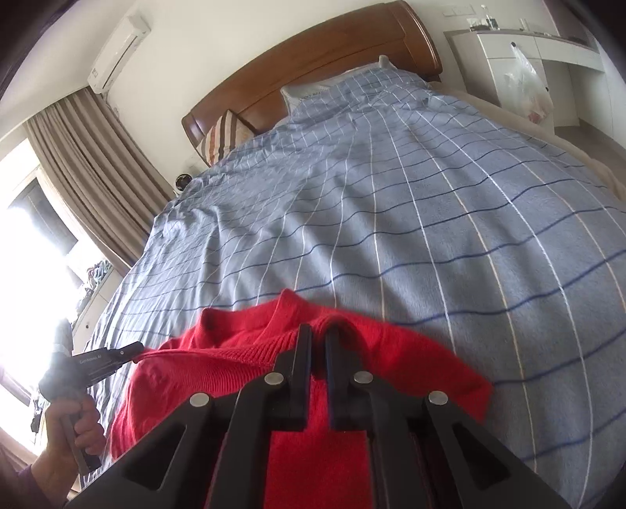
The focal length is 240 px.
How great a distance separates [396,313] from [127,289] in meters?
0.92

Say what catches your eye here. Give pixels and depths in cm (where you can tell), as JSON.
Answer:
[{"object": "bright window", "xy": [33, 268]}, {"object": "wooden headboard", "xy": [313, 67], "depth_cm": 104.5}, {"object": "bedspread", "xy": [430, 196], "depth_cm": 23.3}, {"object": "collar", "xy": [250, 325], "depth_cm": 22.7}]

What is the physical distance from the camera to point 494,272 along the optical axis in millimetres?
139

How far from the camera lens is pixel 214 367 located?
17.5cm

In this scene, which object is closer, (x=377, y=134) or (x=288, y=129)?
(x=377, y=134)

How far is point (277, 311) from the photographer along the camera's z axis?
20.0 cm

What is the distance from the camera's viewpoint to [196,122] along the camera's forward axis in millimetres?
1407

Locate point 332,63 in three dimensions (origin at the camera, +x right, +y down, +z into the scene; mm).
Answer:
(92, -1177, 1011)

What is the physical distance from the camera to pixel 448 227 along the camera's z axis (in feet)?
0.62

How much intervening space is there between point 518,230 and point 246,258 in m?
0.33

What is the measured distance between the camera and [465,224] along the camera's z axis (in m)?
0.18

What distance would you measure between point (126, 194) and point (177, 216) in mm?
1404

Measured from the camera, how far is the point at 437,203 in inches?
8.63

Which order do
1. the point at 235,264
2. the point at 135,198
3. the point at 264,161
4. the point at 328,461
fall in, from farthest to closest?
the point at 135,198 → the point at 264,161 → the point at 235,264 → the point at 328,461

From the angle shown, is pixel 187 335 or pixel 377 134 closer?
pixel 187 335

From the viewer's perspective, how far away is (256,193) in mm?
587

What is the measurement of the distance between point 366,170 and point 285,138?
717mm

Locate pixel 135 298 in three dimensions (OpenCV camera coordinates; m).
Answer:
(-0.506, 0.083, 0.533)
